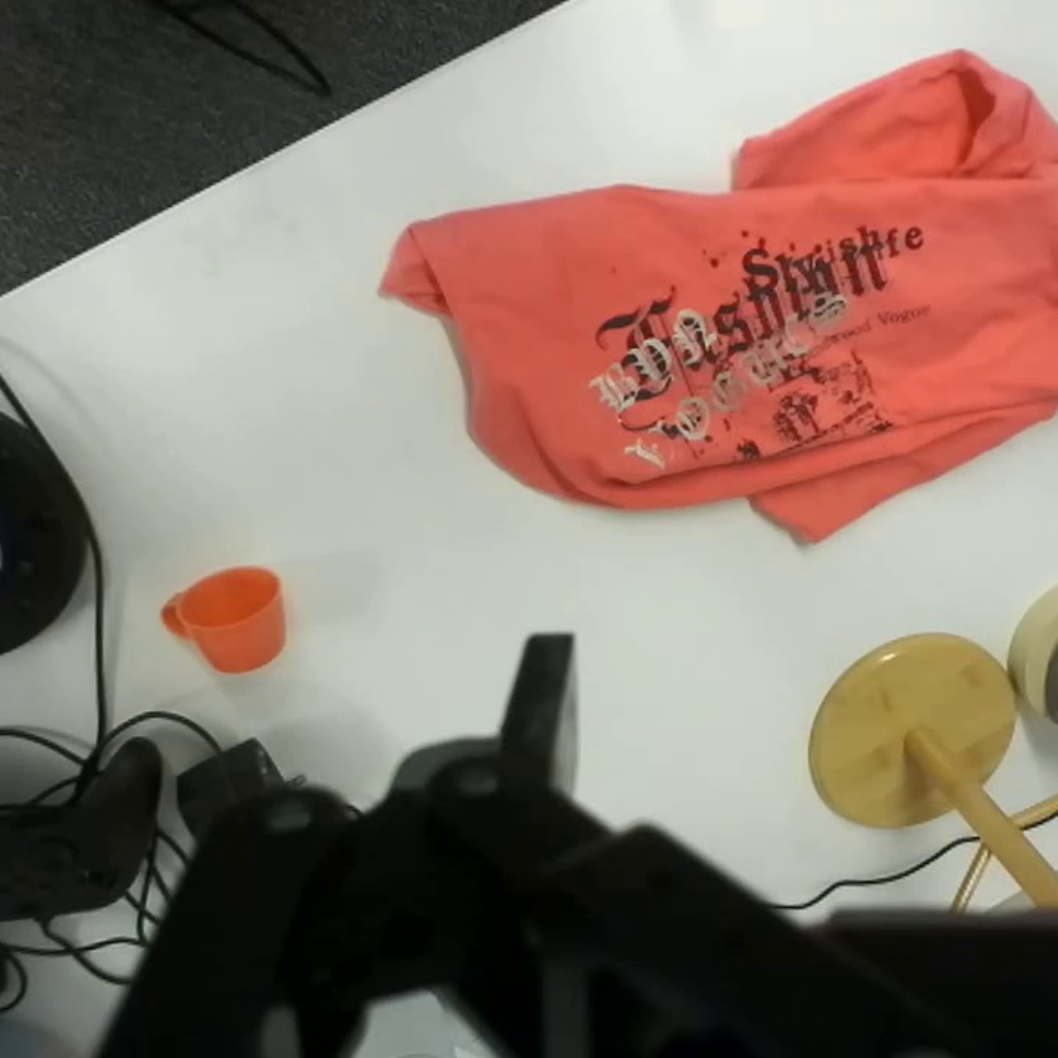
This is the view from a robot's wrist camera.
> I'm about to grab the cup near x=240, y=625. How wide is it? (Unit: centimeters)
My estimate is 5.6 cm.
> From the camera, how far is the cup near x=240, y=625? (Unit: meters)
It's roughly 0.603 m from the lens.
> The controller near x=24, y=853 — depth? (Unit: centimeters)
It's roughly 63.9 cm from the lens.
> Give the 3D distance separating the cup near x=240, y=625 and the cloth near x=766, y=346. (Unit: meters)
Close to 0.346 m.
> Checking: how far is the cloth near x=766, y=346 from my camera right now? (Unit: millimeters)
The depth is 656 mm.
